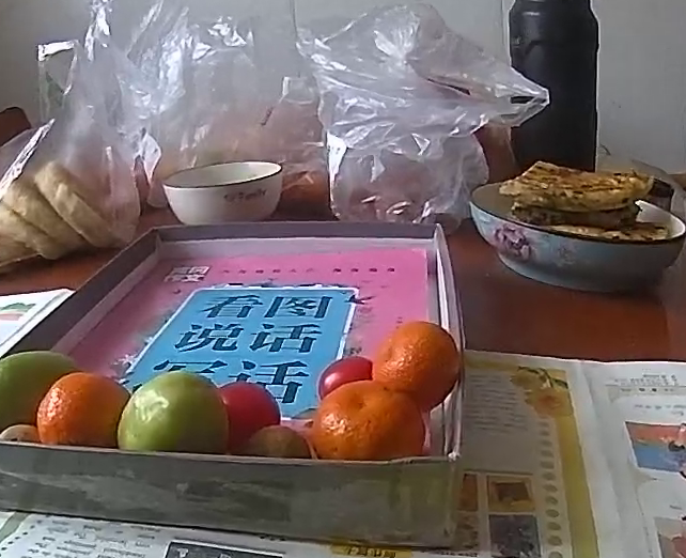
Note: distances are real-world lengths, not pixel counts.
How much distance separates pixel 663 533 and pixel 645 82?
118.2cm

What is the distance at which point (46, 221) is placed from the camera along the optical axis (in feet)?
1.876

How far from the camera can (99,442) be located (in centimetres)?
24.1

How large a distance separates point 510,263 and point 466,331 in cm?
13.3

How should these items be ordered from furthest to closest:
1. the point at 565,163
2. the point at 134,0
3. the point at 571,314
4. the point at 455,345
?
the point at 565,163 > the point at 134,0 > the point at 571,314 > the point at 455,345

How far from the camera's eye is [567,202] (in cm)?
47.8

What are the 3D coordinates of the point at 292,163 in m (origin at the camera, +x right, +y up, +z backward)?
(-0.051, 0.125, -0.695)

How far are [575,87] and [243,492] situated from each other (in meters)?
0.619

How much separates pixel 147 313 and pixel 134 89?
30.1 centimetres

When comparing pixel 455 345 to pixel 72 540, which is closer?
pixel 72 540

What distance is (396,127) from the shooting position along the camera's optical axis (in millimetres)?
554

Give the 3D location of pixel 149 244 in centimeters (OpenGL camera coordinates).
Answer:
(-15.0, 3.1, -50.3)

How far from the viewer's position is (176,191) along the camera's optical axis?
0.588 meters

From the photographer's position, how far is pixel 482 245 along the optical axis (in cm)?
57.7

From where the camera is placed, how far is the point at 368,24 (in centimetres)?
62.2

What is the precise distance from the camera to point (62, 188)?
580 mm

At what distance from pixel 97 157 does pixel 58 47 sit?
114 millimetres

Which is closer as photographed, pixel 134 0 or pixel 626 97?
pixel 134 0

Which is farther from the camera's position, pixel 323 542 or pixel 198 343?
pixel 198 343

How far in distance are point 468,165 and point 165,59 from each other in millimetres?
312

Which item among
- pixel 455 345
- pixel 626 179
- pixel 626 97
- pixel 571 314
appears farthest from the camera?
pixel 626 97

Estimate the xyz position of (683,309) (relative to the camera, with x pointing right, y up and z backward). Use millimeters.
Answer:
(263, -7, -462)

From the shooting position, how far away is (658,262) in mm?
460
